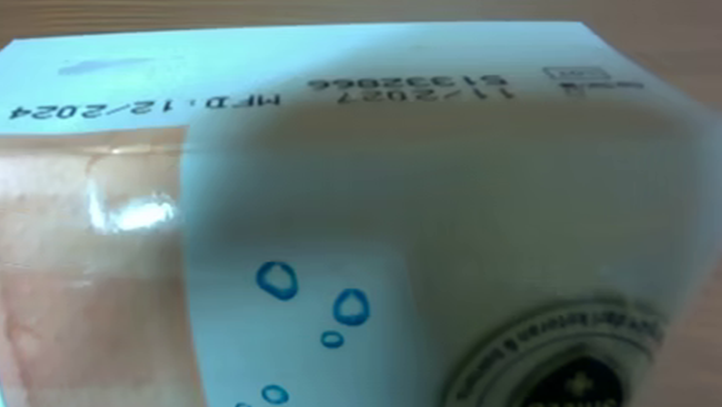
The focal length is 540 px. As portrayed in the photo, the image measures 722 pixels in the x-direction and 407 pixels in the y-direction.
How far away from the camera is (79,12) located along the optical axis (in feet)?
1.116

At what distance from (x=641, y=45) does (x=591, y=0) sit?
3.8 centimetres

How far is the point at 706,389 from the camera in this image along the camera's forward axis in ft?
1.060

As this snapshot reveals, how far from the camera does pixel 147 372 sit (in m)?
0.054

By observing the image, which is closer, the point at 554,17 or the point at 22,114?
the point at 22,114

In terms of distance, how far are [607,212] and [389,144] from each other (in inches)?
0.79

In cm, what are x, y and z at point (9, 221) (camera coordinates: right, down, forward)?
(-3.2, 0.2, 4.6)

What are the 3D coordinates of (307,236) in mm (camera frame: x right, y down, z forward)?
(-5, 3, 49)

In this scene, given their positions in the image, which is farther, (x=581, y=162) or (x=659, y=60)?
(x=659, y=60)

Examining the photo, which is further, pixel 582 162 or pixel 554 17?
pixel 554 17

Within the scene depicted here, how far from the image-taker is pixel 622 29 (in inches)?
12.72

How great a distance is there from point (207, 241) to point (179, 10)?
33.3cm

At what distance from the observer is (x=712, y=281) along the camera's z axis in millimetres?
323

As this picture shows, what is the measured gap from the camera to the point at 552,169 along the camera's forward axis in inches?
1.90

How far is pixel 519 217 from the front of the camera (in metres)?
0.049

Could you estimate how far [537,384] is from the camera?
0.188 ft

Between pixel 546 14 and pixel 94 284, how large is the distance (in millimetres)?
328

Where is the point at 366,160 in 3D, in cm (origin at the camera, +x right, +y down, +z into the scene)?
(0.0, -0.4, 4.6)

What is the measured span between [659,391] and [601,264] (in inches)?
12.71

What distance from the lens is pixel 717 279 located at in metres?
0.322
